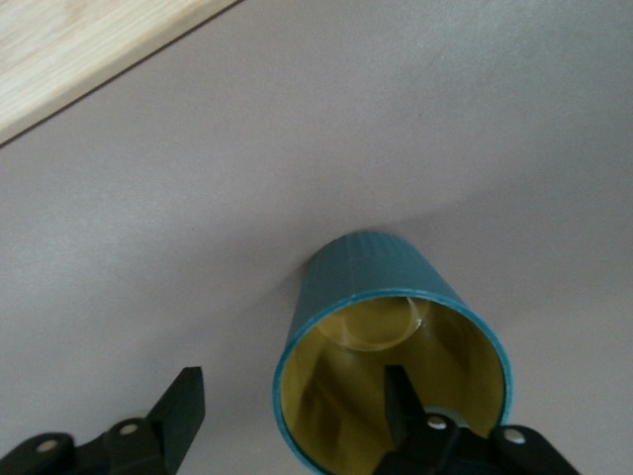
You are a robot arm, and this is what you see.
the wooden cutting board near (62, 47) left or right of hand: Left.
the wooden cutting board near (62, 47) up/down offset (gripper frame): 0.149 m up.
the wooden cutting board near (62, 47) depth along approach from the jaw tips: 0.036 m.
